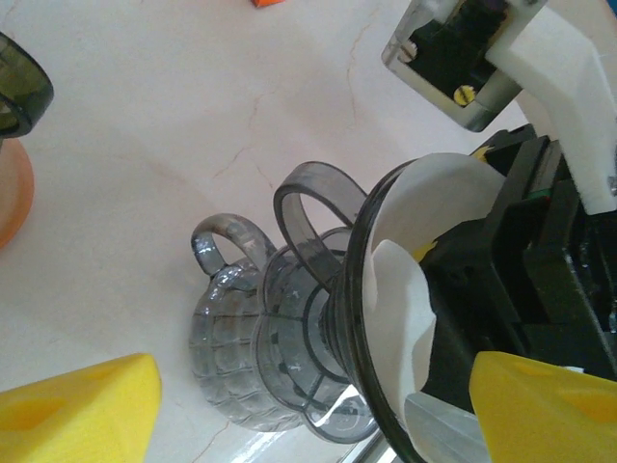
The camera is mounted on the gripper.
Suppose the image were accidentally flipped left-to-right. On which side of centre would the filter at (403, 289) then be, left or right?
A) left B) right
A)
If this photo were cut into a left photo and a right photo, which one, left or right, would the filter at (403, 289) mostly be missing from?
A) right B) left
B)
